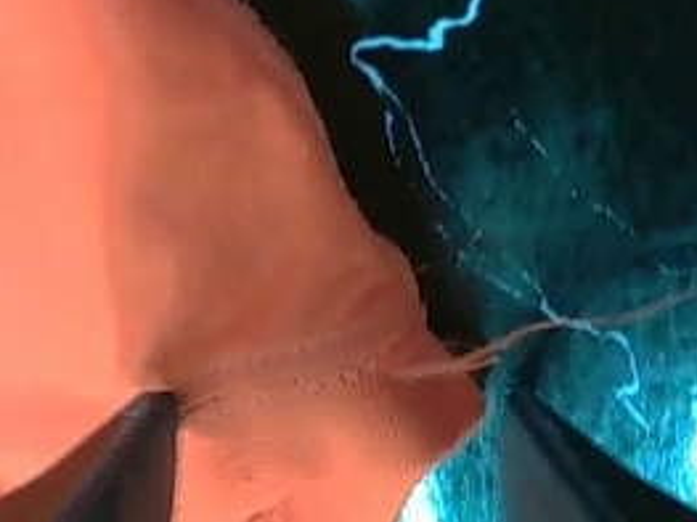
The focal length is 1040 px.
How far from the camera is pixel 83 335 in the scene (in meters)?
0.165

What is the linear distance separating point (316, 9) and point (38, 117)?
0.130 feet

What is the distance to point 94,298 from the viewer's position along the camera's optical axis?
0.158 m

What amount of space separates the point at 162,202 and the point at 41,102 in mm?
23

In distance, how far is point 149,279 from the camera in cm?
13.0

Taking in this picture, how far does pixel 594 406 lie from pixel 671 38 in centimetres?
5.8

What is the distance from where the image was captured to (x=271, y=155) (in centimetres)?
12.2

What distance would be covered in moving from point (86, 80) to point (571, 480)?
71 mm

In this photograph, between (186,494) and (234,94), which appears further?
(186,494)

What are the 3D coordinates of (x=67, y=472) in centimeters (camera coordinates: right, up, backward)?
(-3.0, -2.3, -11.0)

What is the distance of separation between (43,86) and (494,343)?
0.070m

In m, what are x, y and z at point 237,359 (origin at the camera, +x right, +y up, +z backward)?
(-0.014, -0.013, -0.135)

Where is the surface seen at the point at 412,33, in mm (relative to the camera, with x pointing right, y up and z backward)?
(8, 27, -123)

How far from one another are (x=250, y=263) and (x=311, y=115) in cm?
2.0

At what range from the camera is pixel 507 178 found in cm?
13.2

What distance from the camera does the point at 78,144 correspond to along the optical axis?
13.3 cm

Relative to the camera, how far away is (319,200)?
0.411 ft

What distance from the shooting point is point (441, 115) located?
0.129 meters

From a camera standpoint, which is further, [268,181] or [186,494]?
[186,494]

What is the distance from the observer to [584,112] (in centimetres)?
12.3
